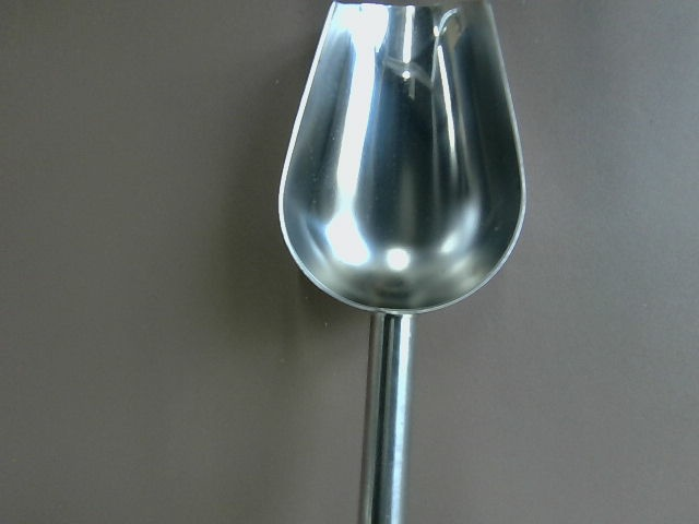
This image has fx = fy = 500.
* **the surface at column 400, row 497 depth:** 19.1 centimeters.
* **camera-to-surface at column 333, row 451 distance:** 23.8 centimeters.
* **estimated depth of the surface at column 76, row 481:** 25.2 centimeters.
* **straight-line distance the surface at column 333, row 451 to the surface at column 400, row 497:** 5.4 centimeters.
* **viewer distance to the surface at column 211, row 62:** 24.4 centimeters.
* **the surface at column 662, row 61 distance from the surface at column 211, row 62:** 20.6 centimeters.
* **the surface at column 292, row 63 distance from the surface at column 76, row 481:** 23.2 centimeters.
